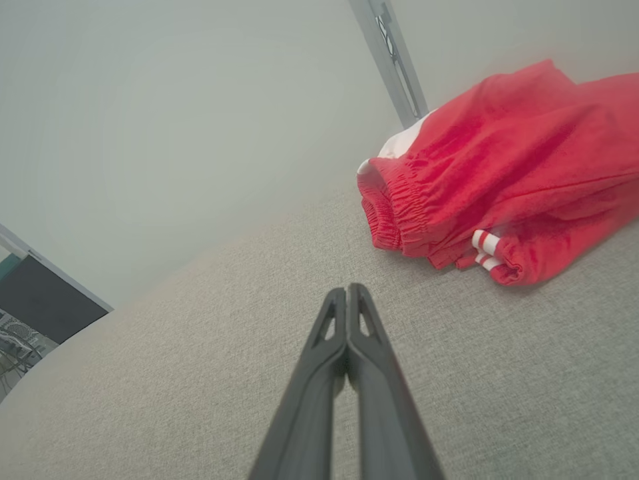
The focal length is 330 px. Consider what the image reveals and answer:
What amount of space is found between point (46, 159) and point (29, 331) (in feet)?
2.537

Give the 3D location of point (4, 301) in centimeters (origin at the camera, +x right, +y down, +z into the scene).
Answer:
(-101.7, 19.9, 109.4)

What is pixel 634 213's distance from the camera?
0.176 meters

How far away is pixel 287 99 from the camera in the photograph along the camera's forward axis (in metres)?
0.660

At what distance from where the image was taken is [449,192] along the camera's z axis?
203 millimetres

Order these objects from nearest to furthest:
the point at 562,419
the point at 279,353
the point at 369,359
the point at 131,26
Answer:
the point at 369,359
the point at 562,419
the point at 279,353
the point at 131,26

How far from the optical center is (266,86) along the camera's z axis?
0.647m

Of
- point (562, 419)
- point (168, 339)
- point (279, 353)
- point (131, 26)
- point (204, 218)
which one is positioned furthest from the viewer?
point (204, 218)

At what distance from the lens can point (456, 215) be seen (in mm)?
199

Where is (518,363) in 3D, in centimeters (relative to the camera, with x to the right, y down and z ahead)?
(10.5, 6.5, 16.4)

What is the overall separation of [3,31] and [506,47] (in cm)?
92.7

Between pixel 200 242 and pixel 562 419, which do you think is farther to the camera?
pixel 200 242

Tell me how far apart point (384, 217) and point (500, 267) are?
8.5cm

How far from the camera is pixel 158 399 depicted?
1.008 ft

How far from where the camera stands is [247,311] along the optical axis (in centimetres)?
32.3

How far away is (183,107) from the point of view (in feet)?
2.155

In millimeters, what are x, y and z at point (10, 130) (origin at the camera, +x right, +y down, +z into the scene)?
(-602, -214, 654)

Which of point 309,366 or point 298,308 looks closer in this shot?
point 309,366

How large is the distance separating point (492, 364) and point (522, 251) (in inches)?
2.77

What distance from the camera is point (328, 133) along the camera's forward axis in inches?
27.45

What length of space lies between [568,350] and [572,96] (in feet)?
0.517

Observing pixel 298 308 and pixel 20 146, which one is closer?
pixel 298 308

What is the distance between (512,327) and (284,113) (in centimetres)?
61.0
